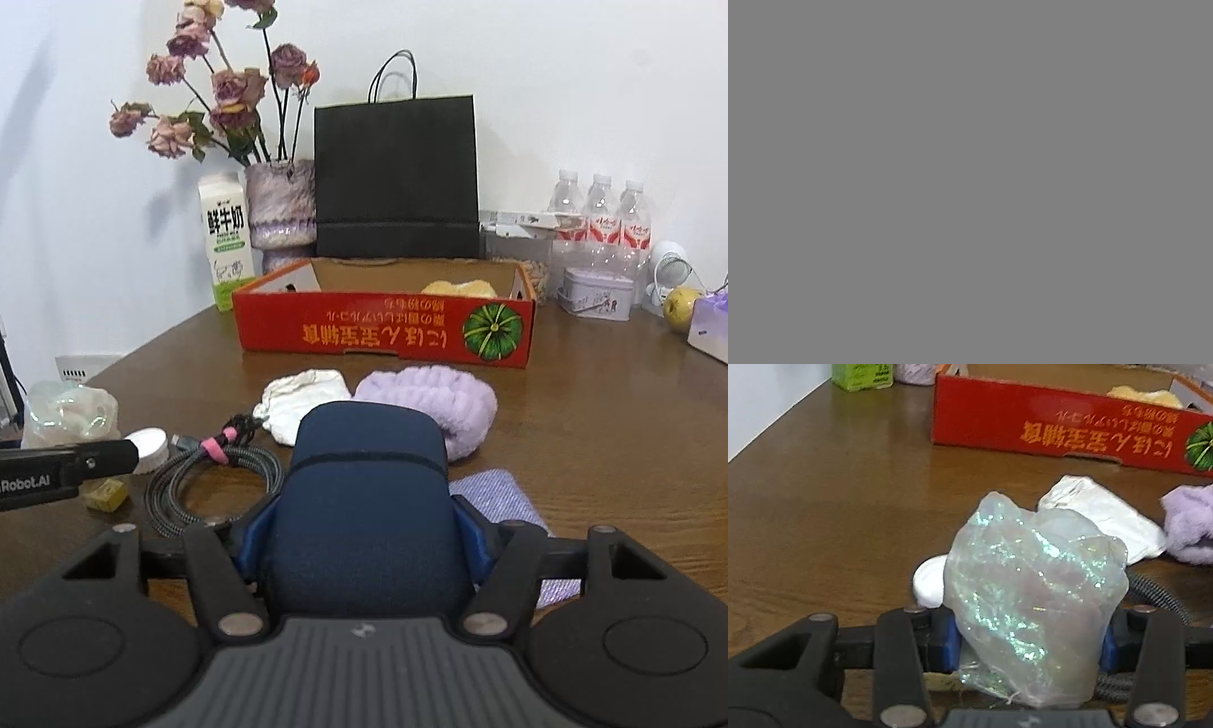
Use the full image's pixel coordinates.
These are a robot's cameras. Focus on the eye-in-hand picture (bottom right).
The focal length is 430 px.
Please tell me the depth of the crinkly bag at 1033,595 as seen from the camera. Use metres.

Estimated at 0.112 m.

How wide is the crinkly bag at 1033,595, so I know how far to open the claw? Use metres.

About 0.048 m, judging by the image.

